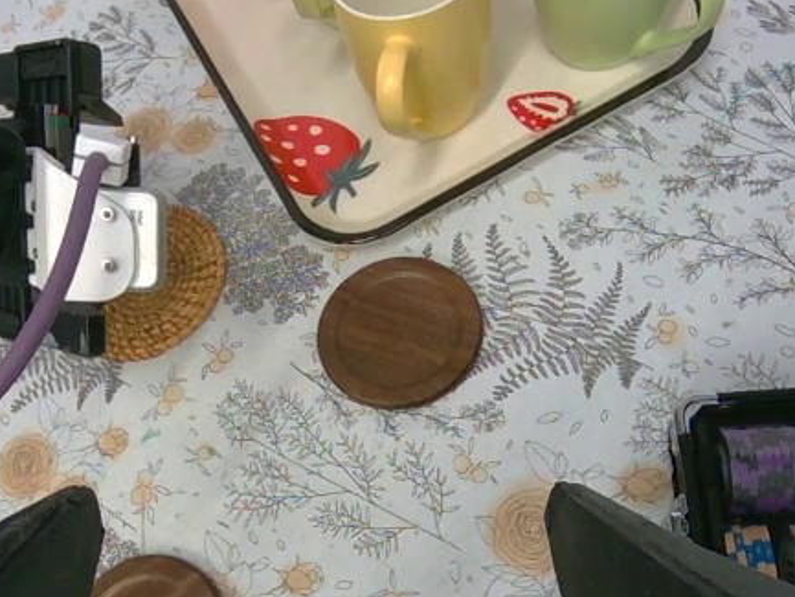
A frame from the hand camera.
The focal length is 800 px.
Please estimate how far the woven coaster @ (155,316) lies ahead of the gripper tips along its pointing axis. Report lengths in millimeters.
259 mm.
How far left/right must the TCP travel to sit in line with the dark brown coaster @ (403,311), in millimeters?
Right: 42 mm.
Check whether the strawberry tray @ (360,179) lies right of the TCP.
Yes.
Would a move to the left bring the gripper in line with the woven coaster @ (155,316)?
Yes.
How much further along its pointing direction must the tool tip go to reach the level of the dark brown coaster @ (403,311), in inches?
9.3 in.
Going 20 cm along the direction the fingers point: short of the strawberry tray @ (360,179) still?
Yes.
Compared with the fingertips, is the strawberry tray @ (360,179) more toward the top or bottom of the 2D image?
Top.
